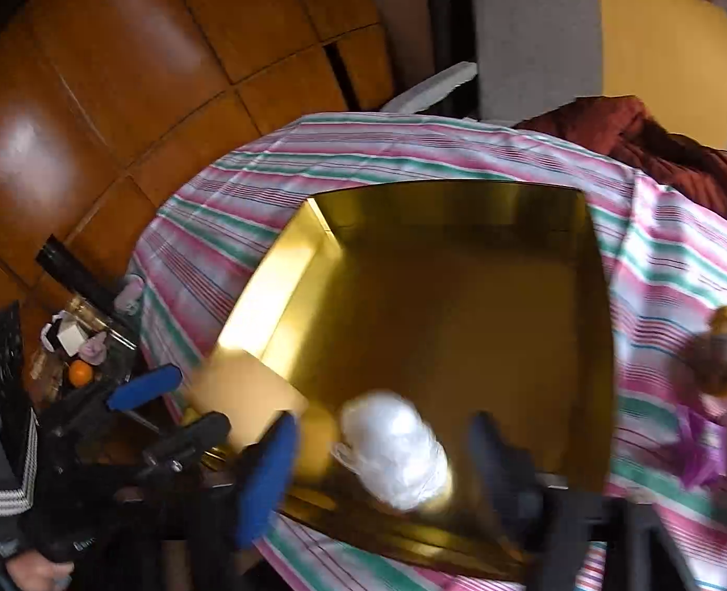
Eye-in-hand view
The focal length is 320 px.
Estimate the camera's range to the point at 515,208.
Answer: Depth: 0.257 m.
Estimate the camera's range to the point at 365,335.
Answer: Depth: 0.260 m.
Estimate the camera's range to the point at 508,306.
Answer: Depth: 0.230 m.
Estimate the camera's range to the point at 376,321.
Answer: Depth: 0.265 m.
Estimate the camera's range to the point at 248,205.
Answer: Depth: 0.500 m.
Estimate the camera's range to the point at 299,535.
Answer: Depth: 0.173 m.
